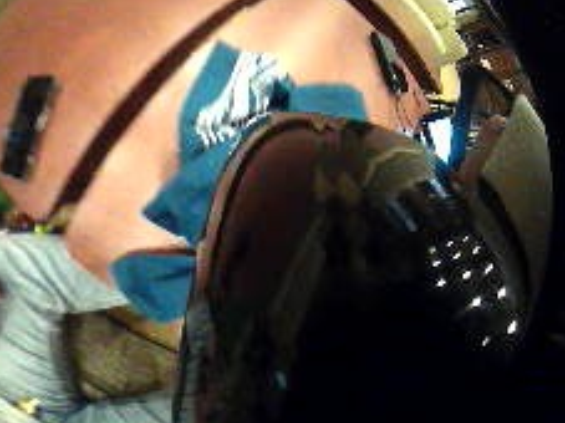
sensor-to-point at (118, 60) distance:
11.3 inches
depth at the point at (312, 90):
14.3 inches
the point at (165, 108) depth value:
12.0 inches
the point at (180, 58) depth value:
12.6 inches
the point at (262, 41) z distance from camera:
13.5 inches
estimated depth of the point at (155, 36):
12.0 inches
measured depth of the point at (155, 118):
11.8 inches
